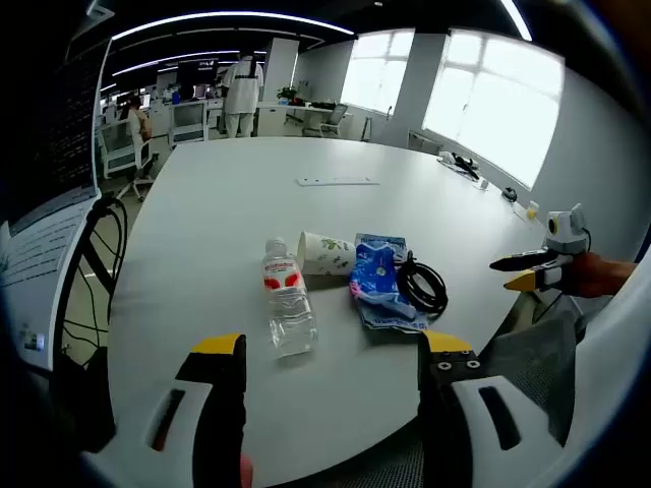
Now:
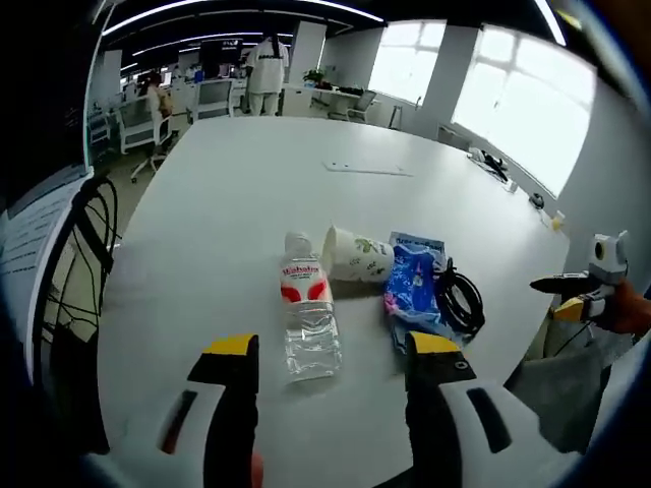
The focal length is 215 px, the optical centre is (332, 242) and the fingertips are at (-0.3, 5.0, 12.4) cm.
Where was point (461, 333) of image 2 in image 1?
[425, 313]
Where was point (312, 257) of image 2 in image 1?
[288, 256]
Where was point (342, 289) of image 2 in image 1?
[315, 282]
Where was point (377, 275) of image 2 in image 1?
[343, 267]
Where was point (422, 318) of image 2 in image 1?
[383, 299]
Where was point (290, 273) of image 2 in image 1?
[270, 269]
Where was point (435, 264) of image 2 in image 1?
[396, 257]
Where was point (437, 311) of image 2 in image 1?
[396, 292]
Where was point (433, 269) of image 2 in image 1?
[394, 261]
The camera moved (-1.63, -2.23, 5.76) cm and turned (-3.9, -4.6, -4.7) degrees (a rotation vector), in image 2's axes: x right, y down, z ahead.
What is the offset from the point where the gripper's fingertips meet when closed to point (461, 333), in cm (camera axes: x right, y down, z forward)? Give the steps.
In image 1: (425, 313)
Lens distortion: too large to triangulate
Depth by eye ≈ 24.1 cm
Right of the camera ≈ 18.1 cm
Down from the camera ≈ 12.8 cm
From the fingertips = (right, down, depth) - fingertips = (18.1, 12.8, 24.1) - (-0.3, 5.0, 12.4) = (18.4, 7.8, 11.7) cm
Would the fingertips close on that exact spot? no
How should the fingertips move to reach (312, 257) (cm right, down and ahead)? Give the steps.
In image 1: (288, 256)
Lens distortion: small
With the camera's turn undone = (288, 256) rotated by (3.9, 4.6, 4.7) degrees = (305, 238)
Shift in y = 238 - 257 = -19 px
Pixels from centre = 238 - 242 = -4 px
Depth = (focal length * move down - pixels from centre * move ahead) / shift = (215 * (-2.23) - (-4) * 5.76) / (-19) = (-479.45 - (-23.04)) / (-19) = -456.41 / (-19) = 24.0 cm
Right of the camera = (x - centre x) * depth / focal length = (312 - 332) * 24.0 / 215 = -2.2 cm
Down from the camera = (y - centre y) * depth / focal length = (257 - 242) * 24.0 / 215 = 1.7 cm
From the fingertips = (right, down, depth) - fingertips = (-2.2, 1.7, 24.0) - (-0.3, 5.0, 12.4) = (-1.9, -3.3, 11.6) cm
Would the fingertips close on that exact spot? no
